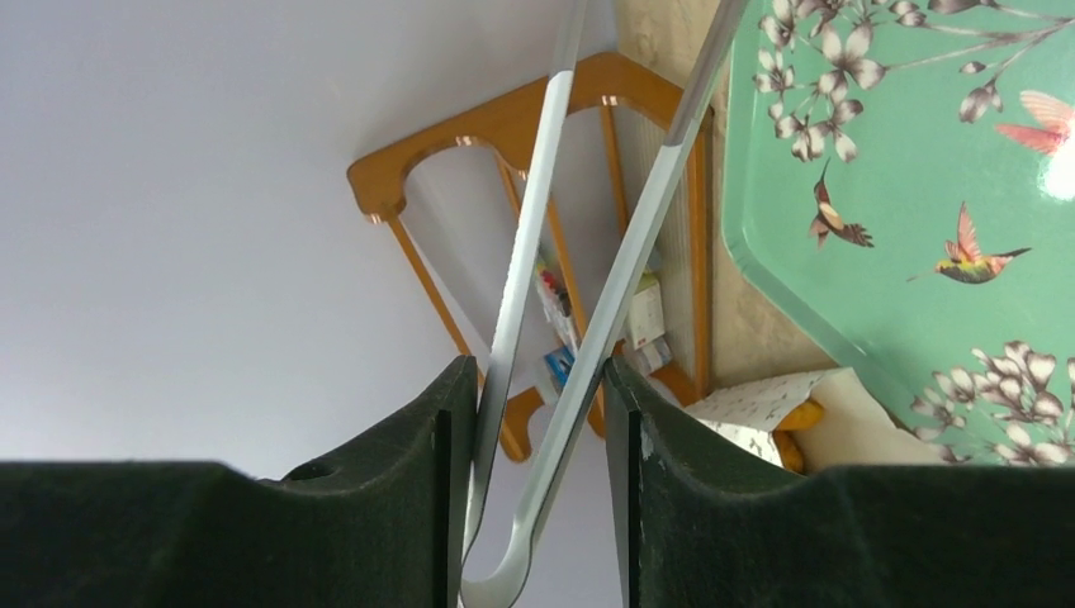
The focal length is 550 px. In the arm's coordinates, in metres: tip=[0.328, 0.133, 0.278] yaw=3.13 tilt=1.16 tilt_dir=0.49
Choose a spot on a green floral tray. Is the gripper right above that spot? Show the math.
Green floral tray: at (901, 161)
Where the gripper would land: right of the image
Gap right in the image: about -0.031 m
Gap up in the image: about -0.142 m
Image right, in the arm's axes = (cos(yaw), sin(yaw)) = (cos(3.13), sin(3.13)) = (-1.000, 0.012)
Image up, in the arm's axes = (-sin(yaw), cos(yaw)) = (-0.012, -1.000)
Move = gap right * image right + gap up * image up = -0.031 * (-1.000, 0.012) + (-0.142) * (-0.012, -1.000) = (0.033, 0.142) m
New position = tip + move = (0.328, 0.133) + (0.033, 0.142) = (0.361, 0.275) m
Distance to move = sqrt(0.033^2 + 0.142^2) = 0.146 m
Lined up (within 0.02 m)? 0.146 >= 0.02, so no
